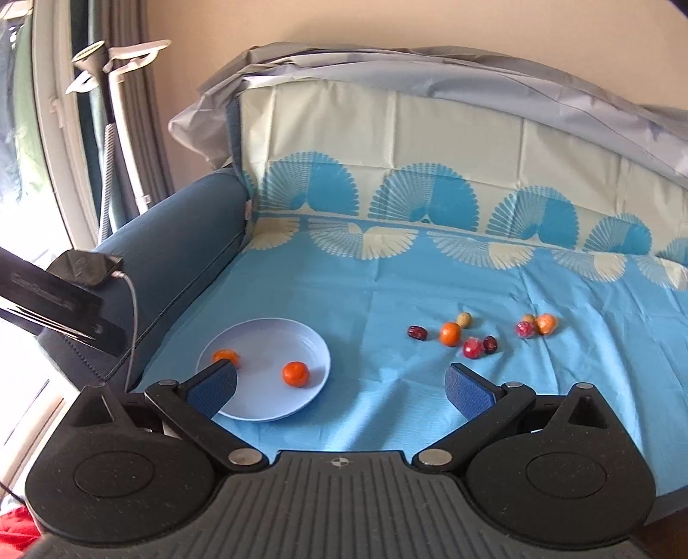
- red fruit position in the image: 471,347
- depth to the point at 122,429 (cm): 5.7
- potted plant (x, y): can't see any potted plant
